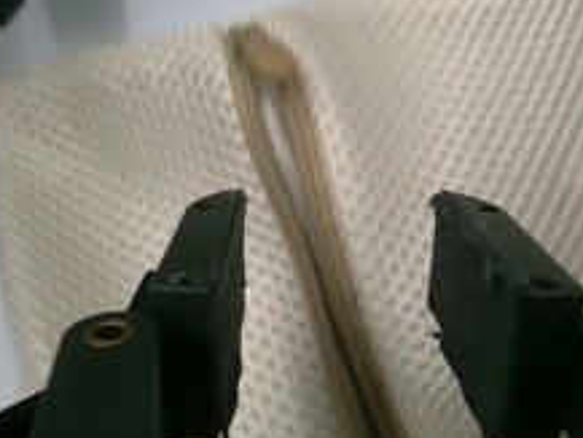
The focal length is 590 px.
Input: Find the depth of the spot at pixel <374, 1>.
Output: 177 mm.
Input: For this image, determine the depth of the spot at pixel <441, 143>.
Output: 157 mm.
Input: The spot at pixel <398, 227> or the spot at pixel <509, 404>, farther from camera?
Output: The spot at pixel <398, 227>.
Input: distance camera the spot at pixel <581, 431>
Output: 71 mm.
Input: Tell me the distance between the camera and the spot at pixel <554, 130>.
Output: 154 mm.
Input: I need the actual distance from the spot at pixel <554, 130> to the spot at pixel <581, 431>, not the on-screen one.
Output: 103 mm.
